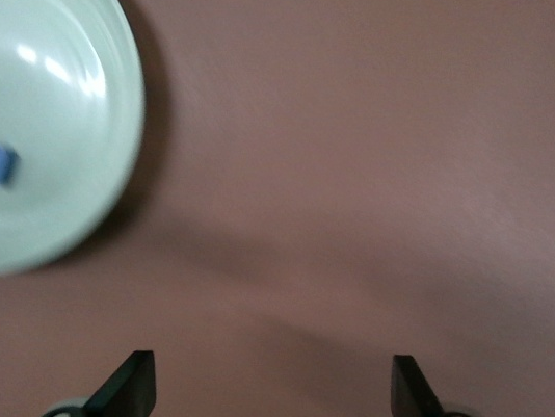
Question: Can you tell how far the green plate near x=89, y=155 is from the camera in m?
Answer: 0.242 metres

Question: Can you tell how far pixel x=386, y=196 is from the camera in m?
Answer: 0.245 metres

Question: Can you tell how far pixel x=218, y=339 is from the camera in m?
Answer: 0.258 metres

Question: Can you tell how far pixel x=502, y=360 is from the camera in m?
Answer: 0.253 metres

